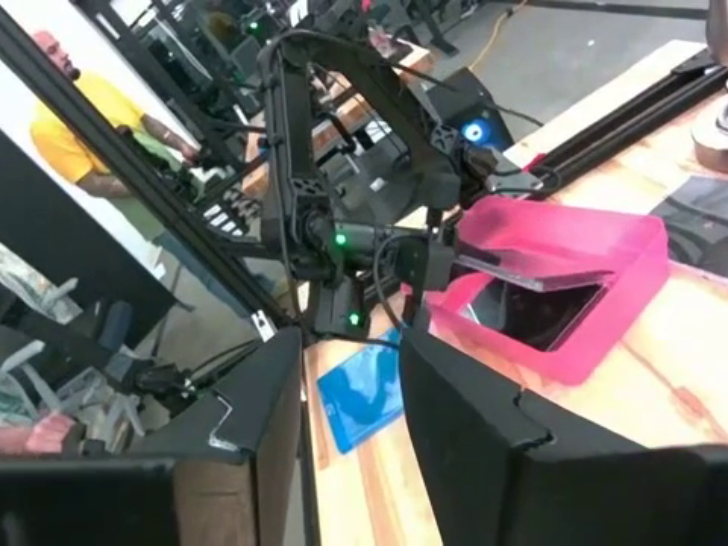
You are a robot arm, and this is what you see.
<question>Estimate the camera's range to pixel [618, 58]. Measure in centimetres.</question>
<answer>about 255.0 centimetres</answer>
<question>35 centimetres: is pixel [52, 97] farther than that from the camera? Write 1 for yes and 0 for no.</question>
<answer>1</answer>
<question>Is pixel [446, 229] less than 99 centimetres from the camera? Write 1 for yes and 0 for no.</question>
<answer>1</answer>
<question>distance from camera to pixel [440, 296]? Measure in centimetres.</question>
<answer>about 69.8 centimetres</answer>
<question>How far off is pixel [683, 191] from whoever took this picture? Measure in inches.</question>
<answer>about 23.9 inches</answer>
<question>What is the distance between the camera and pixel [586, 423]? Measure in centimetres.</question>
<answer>about 6.8 centimetres</answer>
